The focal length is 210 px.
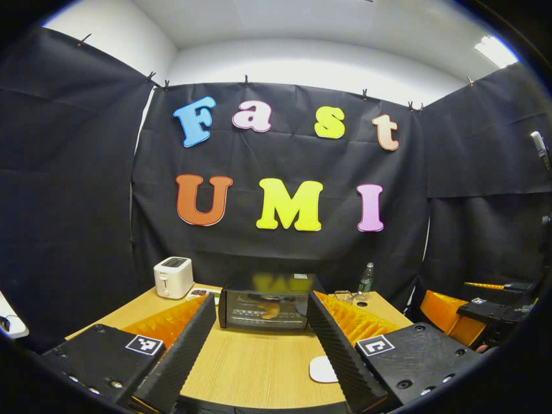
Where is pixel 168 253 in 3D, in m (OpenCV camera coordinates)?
(-0.546, 0.272, 0.935)

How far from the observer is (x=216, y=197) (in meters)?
0.996

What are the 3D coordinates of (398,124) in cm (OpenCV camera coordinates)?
(73.8, -56.1, 99.8)

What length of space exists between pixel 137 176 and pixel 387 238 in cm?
137.6

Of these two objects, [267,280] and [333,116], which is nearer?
[267,280]

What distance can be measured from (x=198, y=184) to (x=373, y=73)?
1456 millimetres

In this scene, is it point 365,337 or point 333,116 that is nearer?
point 365,337

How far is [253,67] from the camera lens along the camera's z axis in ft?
3.402

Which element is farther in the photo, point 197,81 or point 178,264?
point 197,81

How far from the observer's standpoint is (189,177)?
38.76 inches

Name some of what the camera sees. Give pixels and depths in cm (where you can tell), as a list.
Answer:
- counter [255,370]
- white toaster [173,277]: 66.2 cm
- electric oven [263,310]: 53.6 cm
- bottle [367,279]: 77.6 cm

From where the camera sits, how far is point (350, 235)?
1000mm

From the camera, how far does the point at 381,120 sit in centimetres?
101.3

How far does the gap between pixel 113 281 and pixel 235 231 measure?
2.370 feet

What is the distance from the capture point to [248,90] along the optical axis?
1023 mm

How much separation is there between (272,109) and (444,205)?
3.710 ft

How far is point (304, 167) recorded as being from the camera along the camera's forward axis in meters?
1.024

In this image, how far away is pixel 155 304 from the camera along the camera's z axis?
59.2 cm
